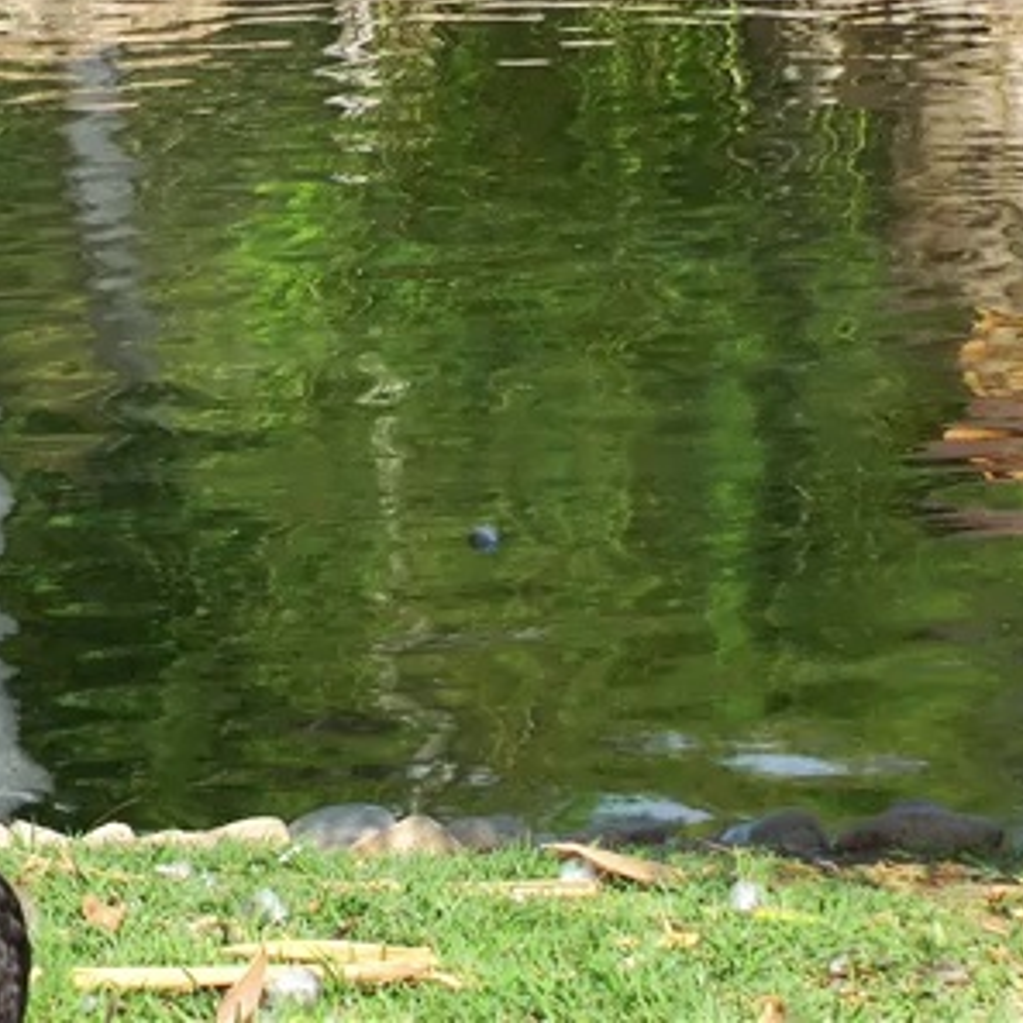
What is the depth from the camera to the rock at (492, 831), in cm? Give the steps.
Opposite edges: (449, 834), (531, 831)
True size across the view ≈ 17.5 cm
Apparent size = √((531 - 449)² + (834 - 831)²) = 82 px
Focal length ≈ 3390 px
Depth = focal length · true size / apparent size = 3390 · 17.5 / 82 = 723.5 cm
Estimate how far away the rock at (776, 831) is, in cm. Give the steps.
Opposite edges: (725, 831), (831, 846)
True size across the view ≈ 22.4 cm
Apparent size = √((831 - 725)² + (846 - 831)²) = 107 px
Depth = focal length · true size / apparent size = 3390 · 22.4 / 107 = 709.7 cm
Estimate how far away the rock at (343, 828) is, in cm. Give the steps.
Opposite edges: (289, 832), (396, 818)
True size across the view ≈ 23.1 cm
Apparent size = √((396 - 289)² + (832 - 818)²) = 108 px
Depth = focal length · true size / apparent size = 3390 · 23.1 / 108 = 725.1 cm
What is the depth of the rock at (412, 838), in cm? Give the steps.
Opposite edges: (352, 844), (460, 845)
True size across the view ≈ 22.7 cm
Apparent size = √((460 - 352)² + (845 - 844)²) = 108 px
Depth = focal length · true size / apparent size = 3390 · 22.7 / 108 = 712.5 cm
